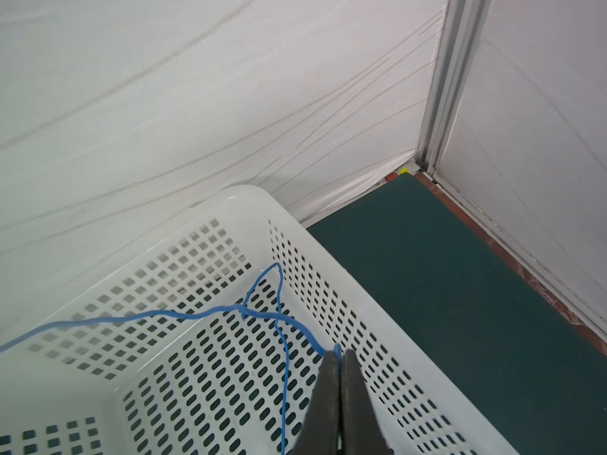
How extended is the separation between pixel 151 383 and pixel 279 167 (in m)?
0.245

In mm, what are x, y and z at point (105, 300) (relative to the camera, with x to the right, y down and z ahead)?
(-168, 59, 252)

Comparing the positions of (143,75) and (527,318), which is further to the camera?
(527,318)

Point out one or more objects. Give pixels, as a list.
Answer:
- single blue cable (175, 314)

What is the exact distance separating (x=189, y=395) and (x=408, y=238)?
11.23 inches

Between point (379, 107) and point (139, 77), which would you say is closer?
point (139, 77)

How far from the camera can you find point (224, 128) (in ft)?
0.779

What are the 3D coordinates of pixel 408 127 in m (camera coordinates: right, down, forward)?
(0.157, -0.139, 0.356)

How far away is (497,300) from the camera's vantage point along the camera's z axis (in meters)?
0.256

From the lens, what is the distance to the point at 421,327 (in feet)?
0.854

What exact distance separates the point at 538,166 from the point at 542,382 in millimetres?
212

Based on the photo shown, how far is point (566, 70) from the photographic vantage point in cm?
19.7

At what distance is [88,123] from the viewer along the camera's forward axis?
0.195 meters

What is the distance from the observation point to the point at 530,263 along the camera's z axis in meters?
0.311

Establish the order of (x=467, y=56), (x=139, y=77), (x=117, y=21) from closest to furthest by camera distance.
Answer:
1. (x=117, y=21)
2. (x=139, y=77)
3. (x=467, y=56)

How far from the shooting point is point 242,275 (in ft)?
1.042

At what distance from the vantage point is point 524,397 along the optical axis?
212 millimetres

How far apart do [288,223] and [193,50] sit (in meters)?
0.137
